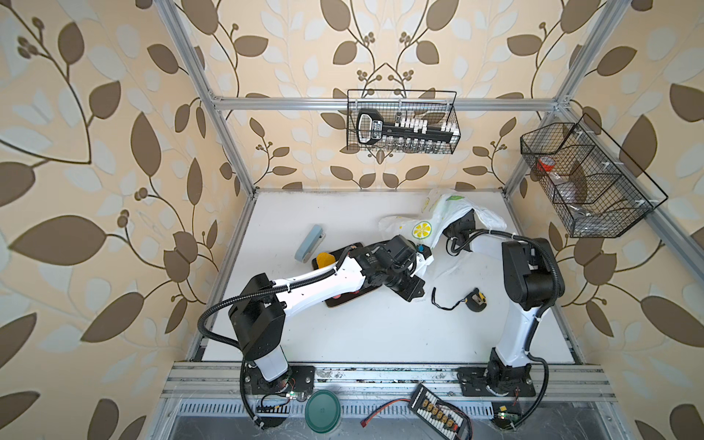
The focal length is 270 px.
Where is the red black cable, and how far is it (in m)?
(384, 407), 0.718 m
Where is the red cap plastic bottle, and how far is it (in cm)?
(570, 188), 80.1 cm
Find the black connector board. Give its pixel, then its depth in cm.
(434, 411), 69.5 cm
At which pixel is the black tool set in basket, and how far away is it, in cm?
(412, 133), 83.2 cm
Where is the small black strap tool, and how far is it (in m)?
(475, 301), 0.877 m
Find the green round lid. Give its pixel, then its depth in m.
(323, 411), 0.625 m
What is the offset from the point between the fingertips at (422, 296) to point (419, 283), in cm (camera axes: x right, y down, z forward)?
-2.9, -5.6, -9.2
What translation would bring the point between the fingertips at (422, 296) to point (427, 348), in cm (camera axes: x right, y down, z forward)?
2.9, 17.9, 6.8
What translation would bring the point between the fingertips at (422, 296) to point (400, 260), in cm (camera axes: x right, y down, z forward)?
-8.2, -12.1, -12.9
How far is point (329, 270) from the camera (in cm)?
52.0
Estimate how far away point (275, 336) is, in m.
0.446
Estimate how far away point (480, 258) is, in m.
0.901
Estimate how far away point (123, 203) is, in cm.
61.8
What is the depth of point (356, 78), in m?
0.883
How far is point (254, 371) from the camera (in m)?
0.765
